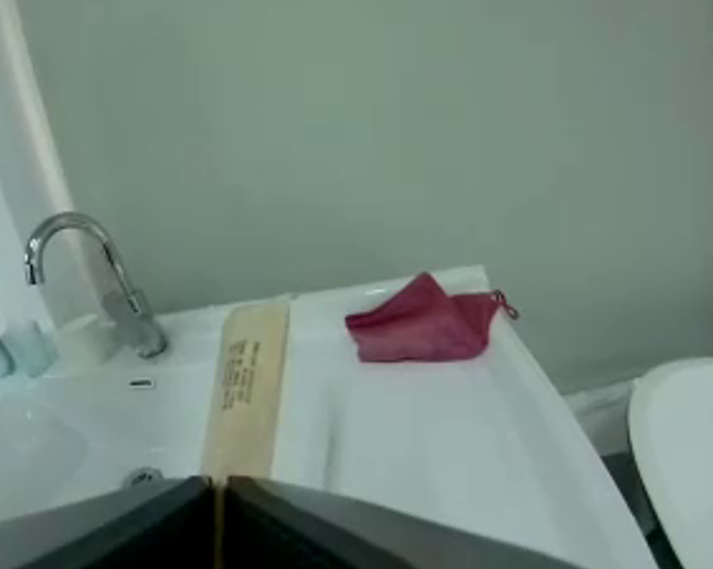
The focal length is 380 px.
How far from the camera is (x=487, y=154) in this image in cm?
67.8

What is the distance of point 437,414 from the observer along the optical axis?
375mm

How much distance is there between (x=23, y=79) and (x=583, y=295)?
4.108 feet

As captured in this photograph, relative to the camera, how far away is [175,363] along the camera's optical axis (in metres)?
0.52

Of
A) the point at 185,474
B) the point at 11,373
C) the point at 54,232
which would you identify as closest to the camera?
the point at 54,232

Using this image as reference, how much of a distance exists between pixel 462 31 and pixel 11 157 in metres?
0.87

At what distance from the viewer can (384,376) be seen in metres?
0.45

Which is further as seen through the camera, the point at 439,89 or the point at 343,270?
the point at 343,270

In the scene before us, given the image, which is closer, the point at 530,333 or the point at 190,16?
the point at 190,16

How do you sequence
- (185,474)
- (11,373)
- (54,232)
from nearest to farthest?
(54,232) → (185,474) → (11,373)

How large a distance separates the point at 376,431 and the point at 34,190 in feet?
2.56

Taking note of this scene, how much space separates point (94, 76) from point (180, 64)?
194mm

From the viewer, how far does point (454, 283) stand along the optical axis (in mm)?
550

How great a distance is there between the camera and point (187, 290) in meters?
0.74

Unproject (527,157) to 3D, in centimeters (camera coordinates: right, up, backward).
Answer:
(31.2, 22.1, -68.2)

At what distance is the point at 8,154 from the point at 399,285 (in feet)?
2.51

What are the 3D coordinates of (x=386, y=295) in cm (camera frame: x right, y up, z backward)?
(4.3, -1.6, -55.7)

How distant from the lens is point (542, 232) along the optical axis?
0.73m

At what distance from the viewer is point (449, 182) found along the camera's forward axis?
0.69 metres

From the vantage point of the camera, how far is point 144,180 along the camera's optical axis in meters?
0.66

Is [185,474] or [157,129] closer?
[185,474]

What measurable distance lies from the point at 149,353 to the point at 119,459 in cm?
18.6

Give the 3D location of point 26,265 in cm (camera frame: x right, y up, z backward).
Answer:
(-39.9, 2.7, -35.1)
